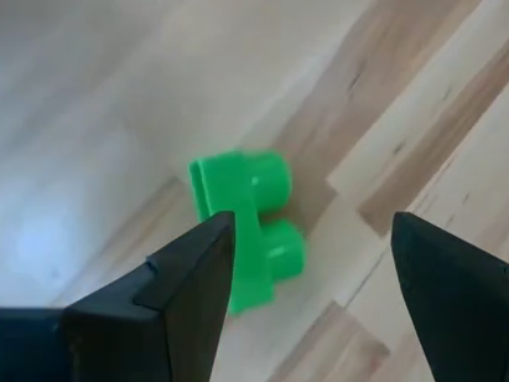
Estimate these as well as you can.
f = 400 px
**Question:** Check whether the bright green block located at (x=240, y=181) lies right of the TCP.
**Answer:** no

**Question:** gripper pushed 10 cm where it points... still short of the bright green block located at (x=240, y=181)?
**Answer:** no

